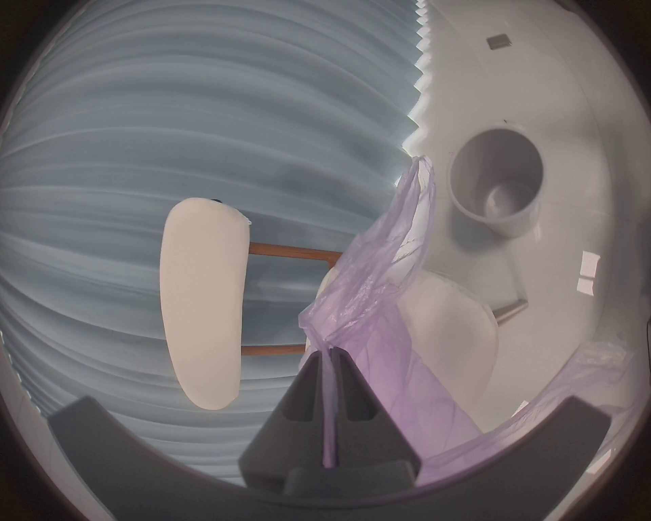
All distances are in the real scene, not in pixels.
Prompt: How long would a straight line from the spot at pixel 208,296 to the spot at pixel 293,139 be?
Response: I'd say 518 mm.

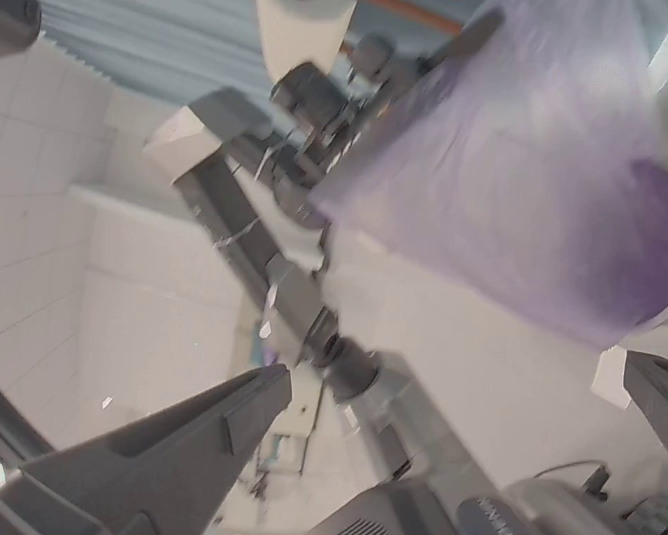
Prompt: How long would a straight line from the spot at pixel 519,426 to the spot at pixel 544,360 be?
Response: I'd say 164 mm.

